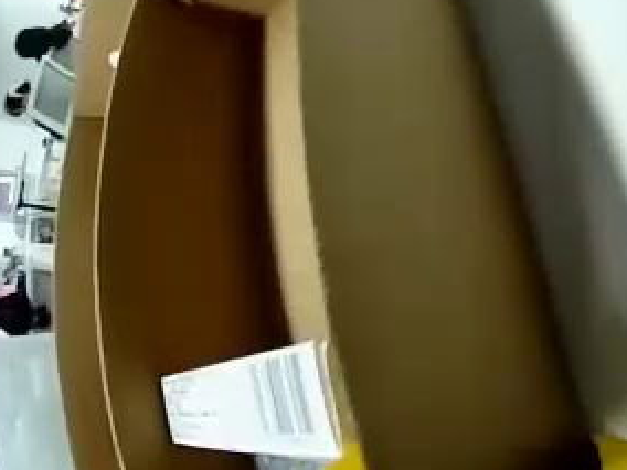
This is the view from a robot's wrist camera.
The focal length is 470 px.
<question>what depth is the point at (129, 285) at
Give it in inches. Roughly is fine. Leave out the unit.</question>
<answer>8</answer>
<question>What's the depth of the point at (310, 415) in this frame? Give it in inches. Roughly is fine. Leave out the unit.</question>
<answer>4</answer>
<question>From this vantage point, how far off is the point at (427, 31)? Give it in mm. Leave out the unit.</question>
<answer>124</answer>
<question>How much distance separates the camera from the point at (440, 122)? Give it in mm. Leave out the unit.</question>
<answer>113</answer>
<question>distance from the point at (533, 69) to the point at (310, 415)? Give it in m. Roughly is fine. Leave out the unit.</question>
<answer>0.13</answer>
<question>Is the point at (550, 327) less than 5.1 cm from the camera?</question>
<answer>no</answer>
